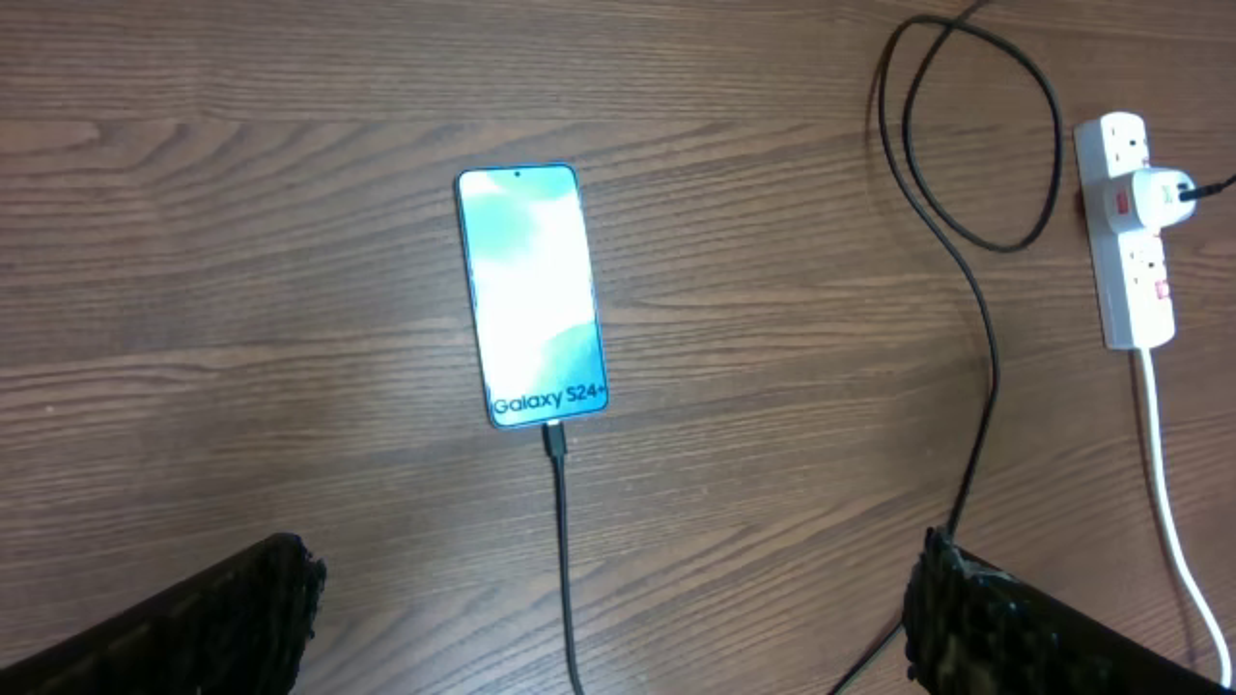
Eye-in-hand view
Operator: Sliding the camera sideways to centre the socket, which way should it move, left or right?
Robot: Right
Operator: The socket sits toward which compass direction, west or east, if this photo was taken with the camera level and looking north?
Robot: East
